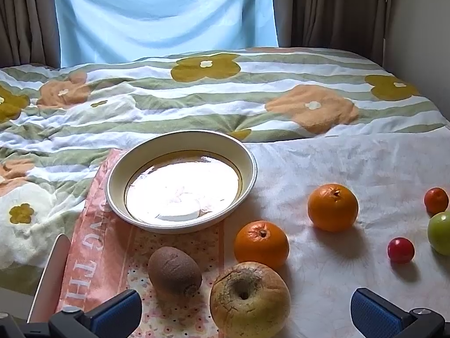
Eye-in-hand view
[request] If the kiwi slid into the yellow apple, which way would the yellow apple get knocked from the camera's view, left or right?
[reply] Right.
[request] Suppose the picture is spun 180°: on which side of the kiwi does the yellow apple land, right or left?
[reply] Left.
[request] With pixel x increasing to the right, is the cream plate at [121, 176]'s x-coordinate minus the image centre's x negative or positive?
[reply] Negative.
